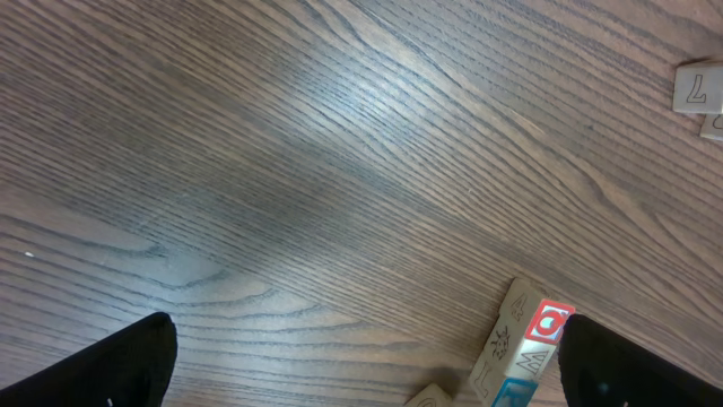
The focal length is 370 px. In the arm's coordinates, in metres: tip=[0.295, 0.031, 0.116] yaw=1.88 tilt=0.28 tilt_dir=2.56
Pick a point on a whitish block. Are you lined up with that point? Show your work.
Whitish block: pixel (698, 77)
Spot straight below the gripper: (314, 203)
Gap right in the picture ≈ 0.241 m
Gap up in the picture ≈ 0.074 m
Picture right, in the arm's axes = (cos(yaw), sin(yaw)) = (cos(1.88), sin(1.88)) = (-0.304, 0.953)
Picture up, in the arm's axes = (-sin(yaw), cos(yaw)) = (-0.953, -0.304)
Move = gap right * picture right + gap up * picture up = 0.241 * (-0.304, 0.953) + 0.074 * (-0.953, -0.304) = (-0.144, 0.207) m
Goal = tip + move = (0.295, 0.031) + (-0.144, 0.207) = (0.151, 0.238) m
Length of the move = sqrt((-0.144)^2 + 0.207^2) = 0.252 m
Lined up (within 0.02 m)? 0.252 >= 0.02, so no
